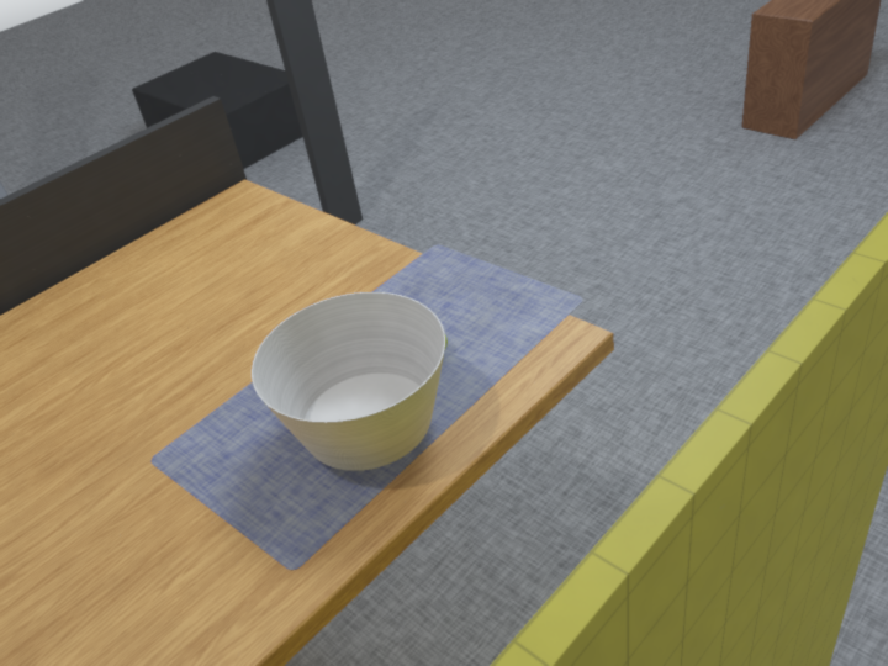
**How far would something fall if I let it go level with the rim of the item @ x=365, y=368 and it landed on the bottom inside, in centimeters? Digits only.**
9

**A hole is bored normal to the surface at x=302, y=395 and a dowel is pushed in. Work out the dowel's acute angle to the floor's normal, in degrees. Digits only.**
73

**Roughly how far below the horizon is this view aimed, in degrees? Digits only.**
39

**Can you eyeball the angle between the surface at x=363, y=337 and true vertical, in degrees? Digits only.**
16

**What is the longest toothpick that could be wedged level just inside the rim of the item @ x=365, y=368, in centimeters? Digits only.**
19

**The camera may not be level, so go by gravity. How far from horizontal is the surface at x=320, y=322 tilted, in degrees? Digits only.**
74

